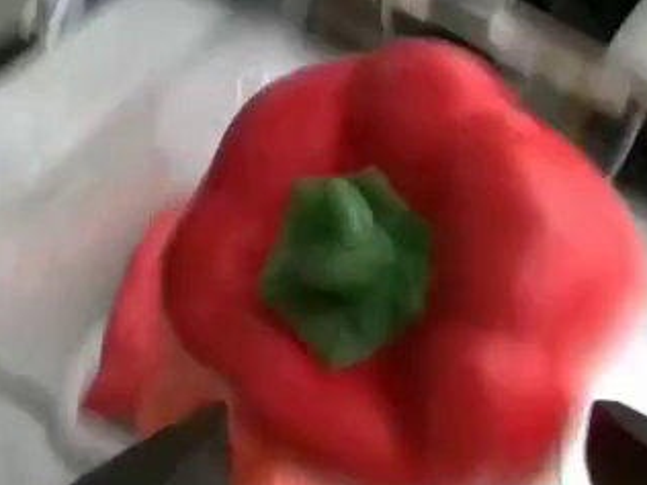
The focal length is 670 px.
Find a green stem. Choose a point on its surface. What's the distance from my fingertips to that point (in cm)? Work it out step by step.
Where the fingertips would meet: at (415, 437), depth ≈ 10.9 cm
Green stem: at (402, 256), depth ≈ 8.9 cm
Forward = object depth - fingertip depth = 8.9 - 10.9 = -2.0 cm
Right of the fingertips ≈ -0.4 cm
Down from the fingertips ≈ -2.7 cm
Distance = sqrt(forward^2 + right^2 + down^2) = sqrt((-2.0)^2 + (-0.4)^2 + (-2.7)^2) = 3.4 cm
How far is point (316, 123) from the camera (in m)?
0.098
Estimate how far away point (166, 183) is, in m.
0.314
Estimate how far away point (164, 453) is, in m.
0.085
